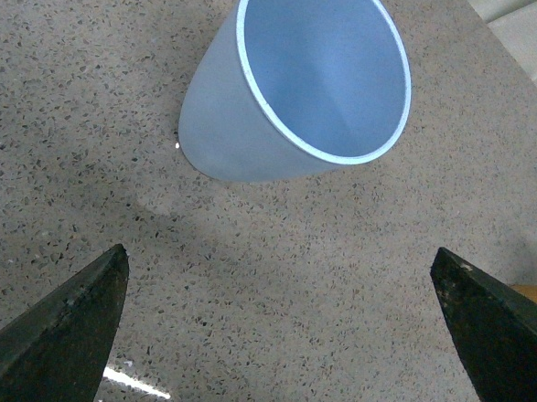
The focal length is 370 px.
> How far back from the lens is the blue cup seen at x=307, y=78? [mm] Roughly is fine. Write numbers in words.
One hundred eighty-five millimetres
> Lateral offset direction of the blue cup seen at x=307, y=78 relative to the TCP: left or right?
Right
